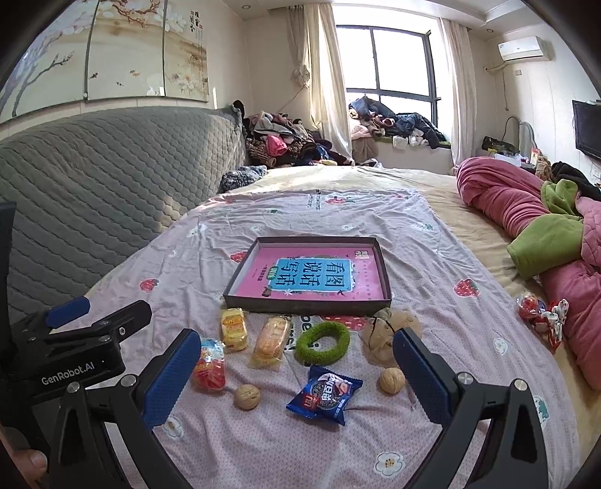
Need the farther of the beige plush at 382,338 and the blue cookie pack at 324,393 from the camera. The beige plush is more distant.
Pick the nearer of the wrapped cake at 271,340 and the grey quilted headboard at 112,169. the wrapped cake
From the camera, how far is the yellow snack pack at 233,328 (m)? Approximately 0.343 m.
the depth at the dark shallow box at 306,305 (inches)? Maybe 15.3 in.
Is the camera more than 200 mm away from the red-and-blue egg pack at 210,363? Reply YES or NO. YES
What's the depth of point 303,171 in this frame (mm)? It's about 1536 mm away.
